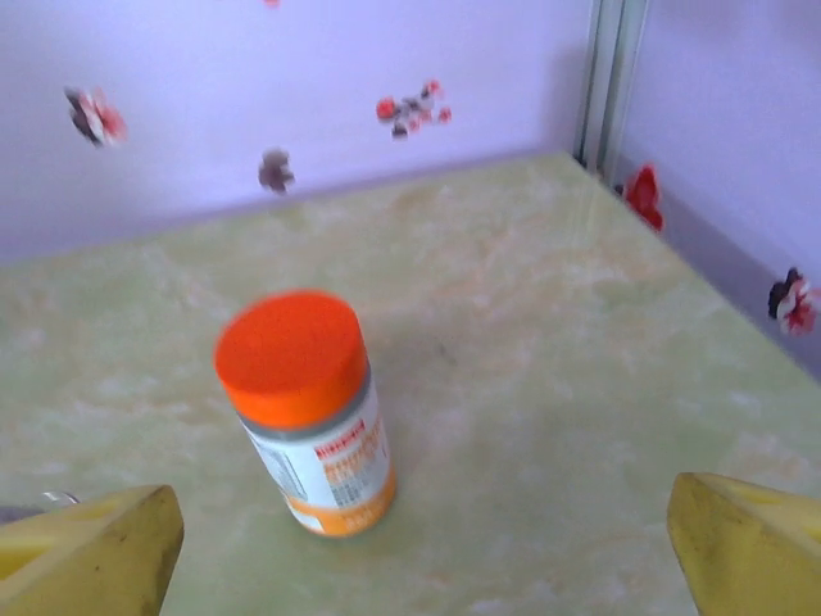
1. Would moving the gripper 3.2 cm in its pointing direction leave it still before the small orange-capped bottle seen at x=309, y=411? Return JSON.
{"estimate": true}
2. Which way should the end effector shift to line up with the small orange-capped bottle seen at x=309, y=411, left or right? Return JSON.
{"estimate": "left"}
